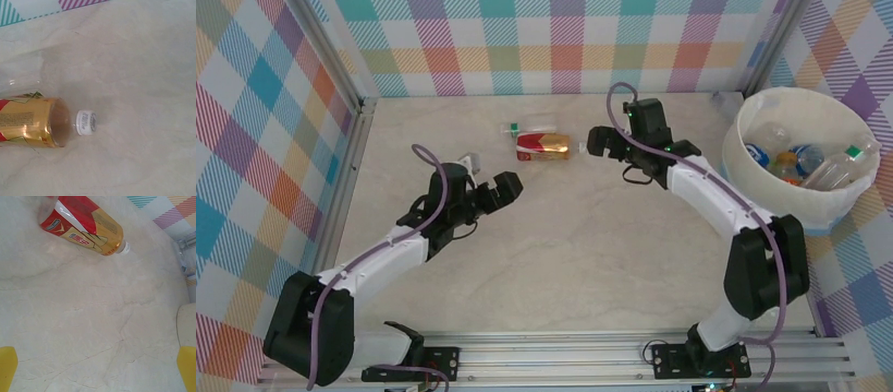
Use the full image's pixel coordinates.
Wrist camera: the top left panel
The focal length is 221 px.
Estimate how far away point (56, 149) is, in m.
0.309
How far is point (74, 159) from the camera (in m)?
0.296
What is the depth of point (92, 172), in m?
0.282
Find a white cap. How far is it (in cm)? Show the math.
Pixel: (86, 123)
Endpoints: (85, 110), (85, 135)
Apparent size = 135 - 110 = 25 px
Real size ≈ 2.9 cm
Depth = focal length · real size / apparent size = 221 · 2.9 / 25 = 25.6 cm
